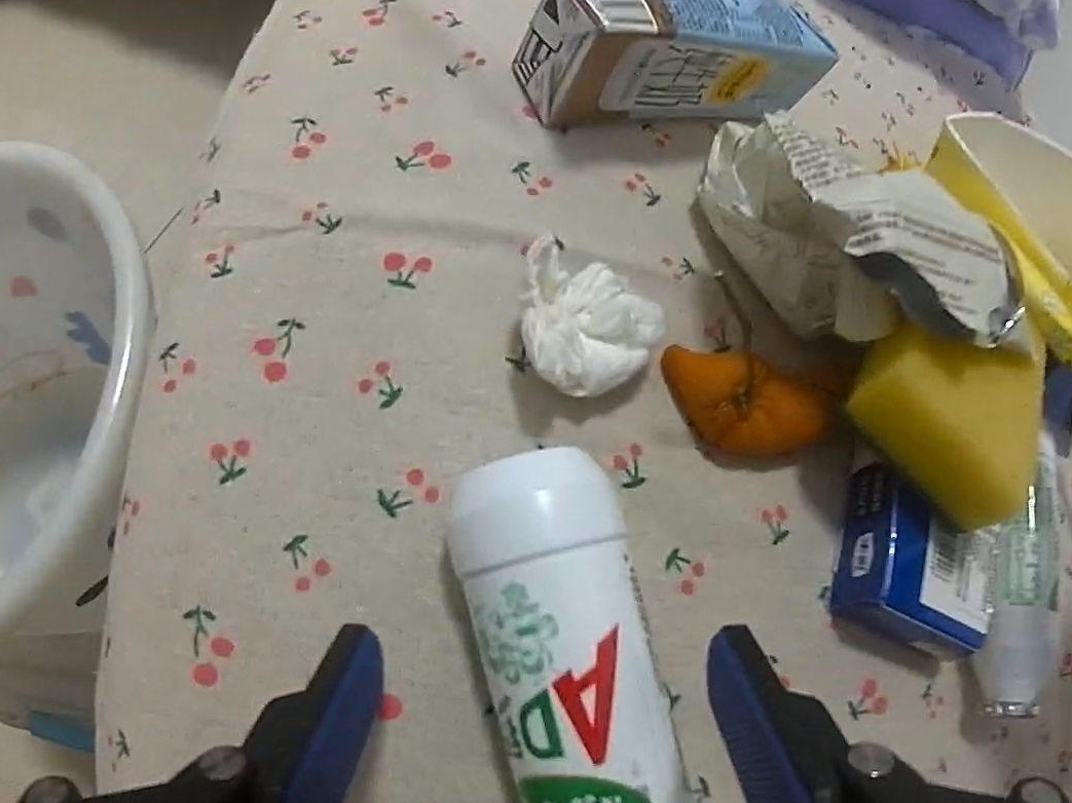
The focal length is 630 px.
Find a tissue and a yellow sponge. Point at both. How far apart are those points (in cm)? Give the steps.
Tissue: at (588, 332), depth ≈ 15.7 cm
Yellow sponge: at (954, 410), depth ≈ 14.0 cm
Gap across the image ≈ 9.8 cm
Depth gap = 15.7 - 14.0 = 1.7 cm
Straight-line distance = sqrt(gap across the image^2 + depth gap^2) = sqrt(9.8^2 + 1.7^2) = 9.9 cm
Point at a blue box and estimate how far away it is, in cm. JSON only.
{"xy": [914, 577], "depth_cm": 16.0}
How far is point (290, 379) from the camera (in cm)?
15.2
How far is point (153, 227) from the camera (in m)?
0.45
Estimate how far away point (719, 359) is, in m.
0.17
